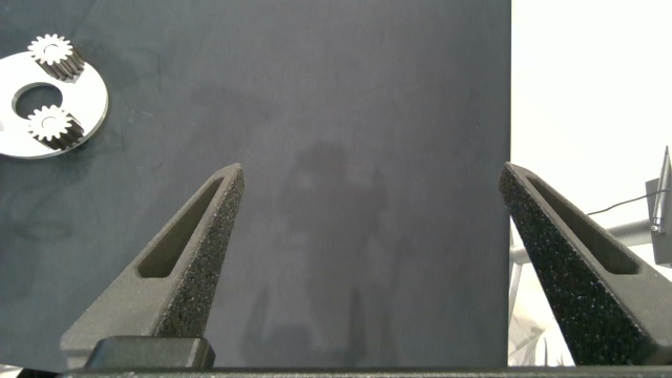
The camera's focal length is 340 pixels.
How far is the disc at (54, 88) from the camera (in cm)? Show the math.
Real size ≈ 13.3 cm
Endpoints: (54, 34), (54, 154)
Apparent size = 154 - 34 = 120 px
Depth = focal length × real size / apparent size = 340 × 13.3 / 120 = 37.7 cm
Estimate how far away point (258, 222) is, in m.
0.401
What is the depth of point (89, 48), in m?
0.429
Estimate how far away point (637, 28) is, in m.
0.677
